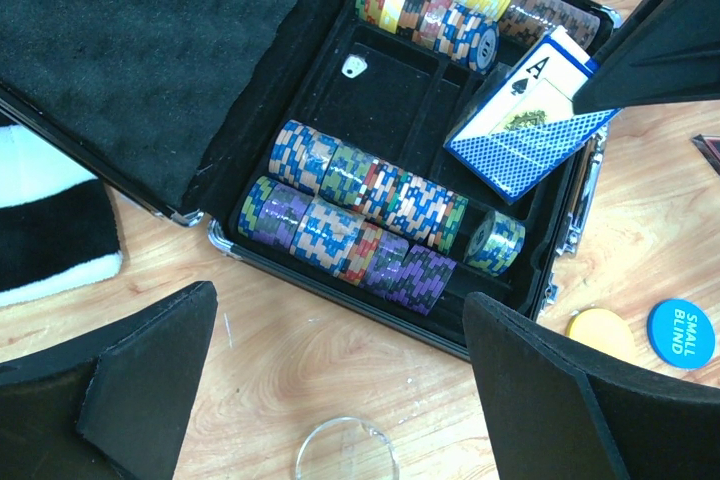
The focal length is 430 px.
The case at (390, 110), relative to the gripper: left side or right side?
right

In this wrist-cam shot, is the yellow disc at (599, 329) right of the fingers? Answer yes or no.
Yes

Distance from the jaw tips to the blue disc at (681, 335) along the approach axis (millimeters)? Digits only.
72

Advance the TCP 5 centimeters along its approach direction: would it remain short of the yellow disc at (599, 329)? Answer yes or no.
Yes

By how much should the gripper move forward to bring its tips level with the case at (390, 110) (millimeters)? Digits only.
206

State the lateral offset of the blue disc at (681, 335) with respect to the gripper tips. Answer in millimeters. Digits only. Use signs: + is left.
-248

